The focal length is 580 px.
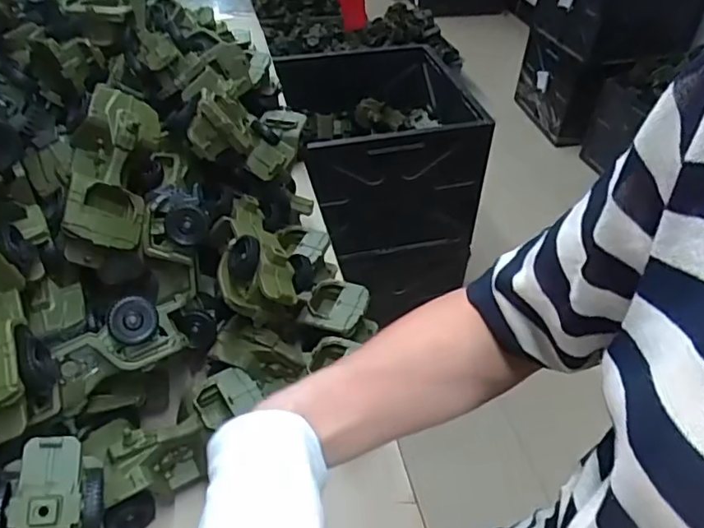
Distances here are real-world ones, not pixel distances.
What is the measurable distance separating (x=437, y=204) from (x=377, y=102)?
0.355 metres

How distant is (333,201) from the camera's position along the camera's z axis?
118.3cm

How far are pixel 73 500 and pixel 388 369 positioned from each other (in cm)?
28.1

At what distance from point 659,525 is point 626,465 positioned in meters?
0.022

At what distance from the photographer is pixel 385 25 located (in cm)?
240.6

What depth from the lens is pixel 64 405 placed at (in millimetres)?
514

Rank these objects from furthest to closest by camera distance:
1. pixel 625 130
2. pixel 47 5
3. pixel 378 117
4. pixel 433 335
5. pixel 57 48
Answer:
pixel 625 130
pixel 378 117
pixel 47 5
pixel 57 48
pixel 433 335

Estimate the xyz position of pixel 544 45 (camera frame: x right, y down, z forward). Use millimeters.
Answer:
(711, -811, 2192)

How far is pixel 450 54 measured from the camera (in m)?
2.373

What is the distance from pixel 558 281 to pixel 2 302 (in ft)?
1.443

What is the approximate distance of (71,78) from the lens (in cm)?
69.0

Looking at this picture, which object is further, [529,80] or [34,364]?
[529,80]

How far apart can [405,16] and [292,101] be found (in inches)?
52.15

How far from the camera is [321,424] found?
310 mm

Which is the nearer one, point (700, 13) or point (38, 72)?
point (38, 72)

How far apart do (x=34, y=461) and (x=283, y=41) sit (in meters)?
2.033

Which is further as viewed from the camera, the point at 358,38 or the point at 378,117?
the point at 358,38

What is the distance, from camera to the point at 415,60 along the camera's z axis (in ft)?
4.955

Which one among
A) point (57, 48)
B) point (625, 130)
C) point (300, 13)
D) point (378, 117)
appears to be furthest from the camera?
point (300, 13)

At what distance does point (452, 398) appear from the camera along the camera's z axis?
0.372 m

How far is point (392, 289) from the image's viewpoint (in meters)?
1.392

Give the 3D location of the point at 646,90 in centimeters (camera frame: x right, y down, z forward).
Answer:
(102.0, -60.0, 206.3)

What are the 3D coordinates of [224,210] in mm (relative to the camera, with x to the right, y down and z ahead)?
(-149, -63, 670)
